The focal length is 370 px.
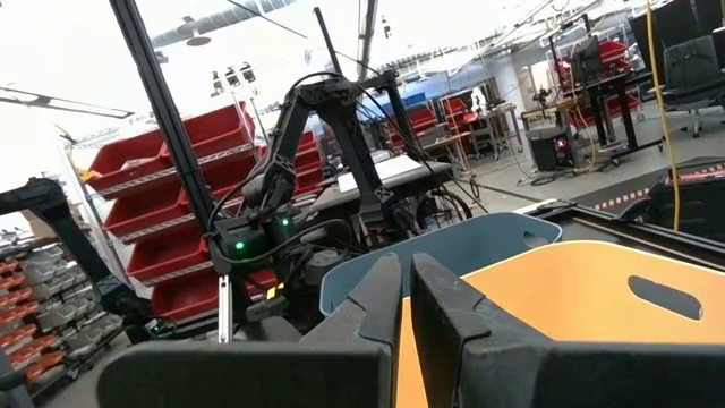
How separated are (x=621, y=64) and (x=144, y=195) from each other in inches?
187.99

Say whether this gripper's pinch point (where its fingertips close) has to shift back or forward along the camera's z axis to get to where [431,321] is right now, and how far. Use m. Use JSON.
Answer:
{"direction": "back", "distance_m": 0.032}

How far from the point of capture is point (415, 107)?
498.1 cm

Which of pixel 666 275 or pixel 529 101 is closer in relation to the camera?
pixel 666 275

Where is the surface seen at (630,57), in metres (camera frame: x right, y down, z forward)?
(2.910, -1.640, 3.988)

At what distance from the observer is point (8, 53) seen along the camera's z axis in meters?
2.556

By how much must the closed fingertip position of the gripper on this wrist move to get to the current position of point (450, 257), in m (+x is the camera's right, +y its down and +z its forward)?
(0.112, 0.057, 0.427)

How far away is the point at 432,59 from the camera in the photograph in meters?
4.880

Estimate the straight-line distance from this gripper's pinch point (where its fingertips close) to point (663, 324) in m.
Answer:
0.287

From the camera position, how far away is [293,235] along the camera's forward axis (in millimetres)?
583

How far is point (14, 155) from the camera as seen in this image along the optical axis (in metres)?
2.620

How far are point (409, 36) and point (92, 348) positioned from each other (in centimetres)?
464.1

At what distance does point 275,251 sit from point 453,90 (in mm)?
5073

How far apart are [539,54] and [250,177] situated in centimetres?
551.6

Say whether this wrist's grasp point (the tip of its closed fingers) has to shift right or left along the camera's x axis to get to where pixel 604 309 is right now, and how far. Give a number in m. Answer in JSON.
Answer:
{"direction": "right", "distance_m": 0.207}

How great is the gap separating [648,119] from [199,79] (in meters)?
5.026

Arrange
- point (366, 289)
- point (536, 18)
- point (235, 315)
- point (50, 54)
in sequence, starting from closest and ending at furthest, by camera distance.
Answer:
point (366, 289)
point (235, 315)
point (50, 54)
point (536, 18)

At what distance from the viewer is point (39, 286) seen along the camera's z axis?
2616mm

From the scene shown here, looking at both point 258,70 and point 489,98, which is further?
point 489,98

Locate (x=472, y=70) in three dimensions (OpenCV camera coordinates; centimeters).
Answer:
(149.8, -189.9, 512.0)

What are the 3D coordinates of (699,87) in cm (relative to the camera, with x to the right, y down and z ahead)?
(327.2, -116.2, 356.0)

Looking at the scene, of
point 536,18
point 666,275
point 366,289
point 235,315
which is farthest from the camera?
point 536,18

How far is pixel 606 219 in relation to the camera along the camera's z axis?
64.8 centimetres

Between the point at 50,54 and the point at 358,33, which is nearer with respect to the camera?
the point at 50,54

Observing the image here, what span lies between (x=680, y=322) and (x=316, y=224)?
96.6 centimetres

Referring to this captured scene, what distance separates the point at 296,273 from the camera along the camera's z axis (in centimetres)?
56.5

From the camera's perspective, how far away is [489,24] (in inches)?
191.89
